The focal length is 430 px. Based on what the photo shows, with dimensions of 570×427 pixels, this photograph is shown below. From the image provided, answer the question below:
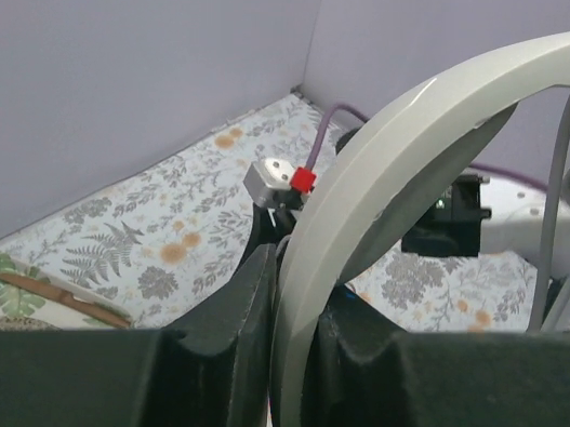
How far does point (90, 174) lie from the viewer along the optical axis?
2.459 ft

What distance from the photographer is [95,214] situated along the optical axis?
0.74 meters

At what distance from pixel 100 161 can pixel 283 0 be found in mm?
471

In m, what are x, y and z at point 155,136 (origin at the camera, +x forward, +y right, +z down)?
(0.810, -0.247, -0.147)

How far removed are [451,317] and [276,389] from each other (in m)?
0.71

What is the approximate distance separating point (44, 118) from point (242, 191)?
0.35 metres

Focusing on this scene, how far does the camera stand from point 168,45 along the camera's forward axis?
702 millimetres

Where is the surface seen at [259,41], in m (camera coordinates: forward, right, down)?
(0.860, -0.053, -0.351)

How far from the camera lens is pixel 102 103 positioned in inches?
26.69

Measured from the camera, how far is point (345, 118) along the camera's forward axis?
102.9 centimetres

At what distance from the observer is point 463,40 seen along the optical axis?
757 mm

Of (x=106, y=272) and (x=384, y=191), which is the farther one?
(x=106, y=272)

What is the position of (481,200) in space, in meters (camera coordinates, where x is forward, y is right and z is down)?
(0.403, 0.190, -0.013)

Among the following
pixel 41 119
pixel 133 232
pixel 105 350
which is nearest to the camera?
pixel 105 350

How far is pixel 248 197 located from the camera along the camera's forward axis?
818mm

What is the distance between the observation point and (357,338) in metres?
0.07

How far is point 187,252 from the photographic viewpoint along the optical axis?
0.72 m

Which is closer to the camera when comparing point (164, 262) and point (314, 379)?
point (314, 379)

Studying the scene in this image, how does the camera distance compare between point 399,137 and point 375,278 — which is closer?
point 399,137

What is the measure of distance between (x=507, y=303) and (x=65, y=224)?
794 millimetres

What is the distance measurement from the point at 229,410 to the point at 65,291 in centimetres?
66.6

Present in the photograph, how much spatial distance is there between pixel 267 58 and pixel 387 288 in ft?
1.78

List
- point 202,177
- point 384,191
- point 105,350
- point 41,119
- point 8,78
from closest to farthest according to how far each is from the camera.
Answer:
point 105,350 → point 384,191 → point 8,78 → point 41,119 → point 202,177
